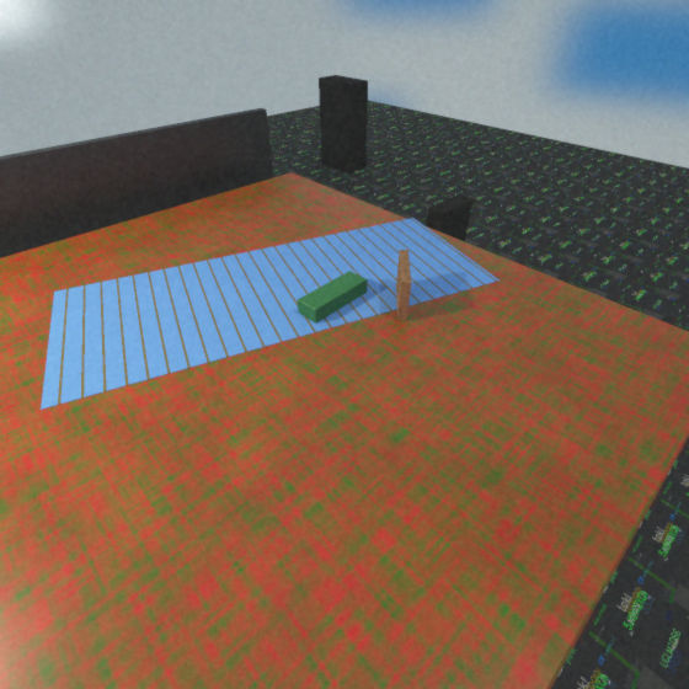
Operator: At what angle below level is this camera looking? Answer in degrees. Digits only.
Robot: 40
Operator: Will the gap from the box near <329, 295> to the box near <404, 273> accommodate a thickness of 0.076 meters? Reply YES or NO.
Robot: NO
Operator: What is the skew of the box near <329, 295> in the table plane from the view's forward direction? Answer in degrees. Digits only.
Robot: 44
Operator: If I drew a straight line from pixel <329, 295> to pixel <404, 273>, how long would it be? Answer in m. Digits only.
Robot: 0.093
